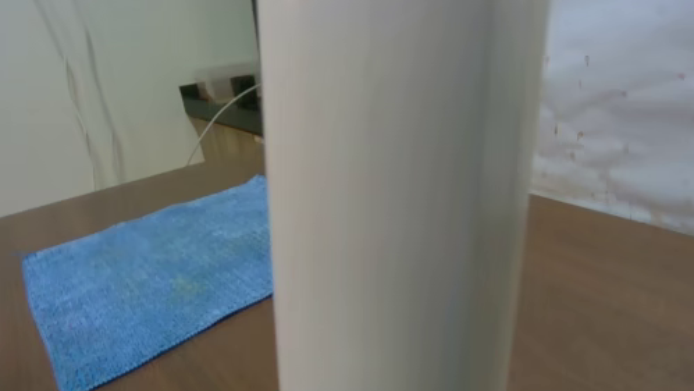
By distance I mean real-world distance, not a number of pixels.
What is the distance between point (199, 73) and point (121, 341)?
4.711 ft

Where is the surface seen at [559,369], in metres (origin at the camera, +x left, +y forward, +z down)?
(-0.135, 0.273, 0.110)

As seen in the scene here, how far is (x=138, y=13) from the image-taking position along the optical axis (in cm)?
149.7

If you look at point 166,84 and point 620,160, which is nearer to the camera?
point 620,160

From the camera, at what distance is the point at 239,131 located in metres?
1.265

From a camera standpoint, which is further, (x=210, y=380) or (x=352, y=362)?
(x=210, y=380)

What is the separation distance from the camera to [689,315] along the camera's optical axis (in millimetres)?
300

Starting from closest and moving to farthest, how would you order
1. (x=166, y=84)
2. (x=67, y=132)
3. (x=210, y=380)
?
(x=210, y=380) → (x=67, y=132) → (x=166, y=84)

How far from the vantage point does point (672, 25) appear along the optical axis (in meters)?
0.373

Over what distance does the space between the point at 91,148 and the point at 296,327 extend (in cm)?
162.5

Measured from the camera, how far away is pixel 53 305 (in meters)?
0.433

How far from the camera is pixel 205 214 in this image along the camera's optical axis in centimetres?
59.1

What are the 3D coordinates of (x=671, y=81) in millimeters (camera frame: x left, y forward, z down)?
(-285, 382, -101)

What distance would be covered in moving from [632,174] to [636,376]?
238 millimetres

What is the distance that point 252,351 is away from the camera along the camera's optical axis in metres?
0.333

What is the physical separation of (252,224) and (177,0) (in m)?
1.297

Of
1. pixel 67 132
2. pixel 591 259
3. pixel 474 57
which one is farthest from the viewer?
pixel 67 132

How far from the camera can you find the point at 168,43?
156.8cm

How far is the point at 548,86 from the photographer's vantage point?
48.0 cm

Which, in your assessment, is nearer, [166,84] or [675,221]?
[675,221]

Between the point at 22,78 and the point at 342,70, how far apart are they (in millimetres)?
1600

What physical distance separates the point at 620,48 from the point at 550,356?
0.983 feet

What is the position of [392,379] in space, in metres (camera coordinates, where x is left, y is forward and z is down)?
(-0.006, 0.060, 0.025)
